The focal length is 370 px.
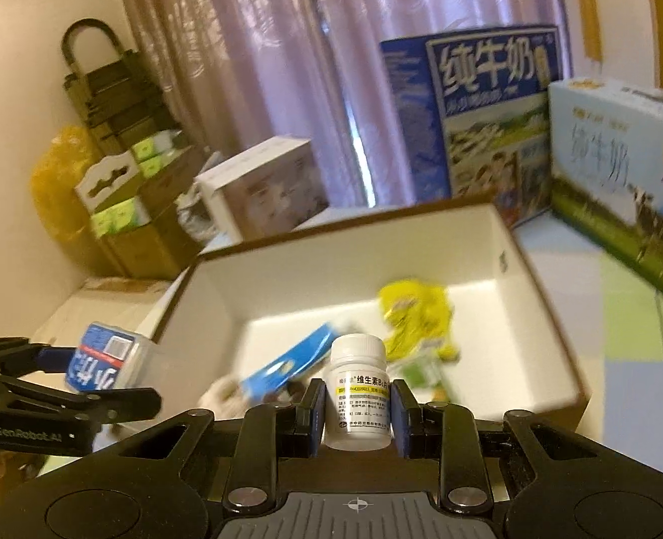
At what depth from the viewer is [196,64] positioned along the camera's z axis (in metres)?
1.489

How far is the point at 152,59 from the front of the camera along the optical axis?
156.1cm

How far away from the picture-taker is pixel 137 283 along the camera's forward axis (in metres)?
1.288

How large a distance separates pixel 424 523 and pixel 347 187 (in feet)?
5.226

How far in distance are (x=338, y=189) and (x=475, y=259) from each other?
1274mm

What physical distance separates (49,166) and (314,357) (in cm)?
148.5

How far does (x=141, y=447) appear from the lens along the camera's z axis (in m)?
0.070

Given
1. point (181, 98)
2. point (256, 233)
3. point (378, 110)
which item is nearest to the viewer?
point (256, 233)

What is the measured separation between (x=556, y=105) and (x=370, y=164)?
1.128 m

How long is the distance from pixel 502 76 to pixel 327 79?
109.5 cm

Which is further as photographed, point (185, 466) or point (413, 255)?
point (413, 255)

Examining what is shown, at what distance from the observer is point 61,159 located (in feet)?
3.963

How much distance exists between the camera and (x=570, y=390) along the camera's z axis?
178mm

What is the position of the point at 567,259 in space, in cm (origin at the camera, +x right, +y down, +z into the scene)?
(29.3, -1.7, 40.1)

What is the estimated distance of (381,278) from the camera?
42.1cm

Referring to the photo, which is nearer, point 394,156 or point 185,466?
point 185,466

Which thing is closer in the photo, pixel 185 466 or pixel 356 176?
pixel 185 466

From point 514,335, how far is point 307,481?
24.1 centimetres

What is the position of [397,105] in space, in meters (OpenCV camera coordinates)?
(0.076, -0.198, 0.417)

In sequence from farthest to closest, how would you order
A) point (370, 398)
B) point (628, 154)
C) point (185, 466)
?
point (628, 154), point (370, 398), point (185, 466)

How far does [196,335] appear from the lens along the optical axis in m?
0.392

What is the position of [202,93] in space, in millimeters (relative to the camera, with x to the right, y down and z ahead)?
(-623, -845, 1583)

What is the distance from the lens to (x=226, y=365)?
0.424 meters
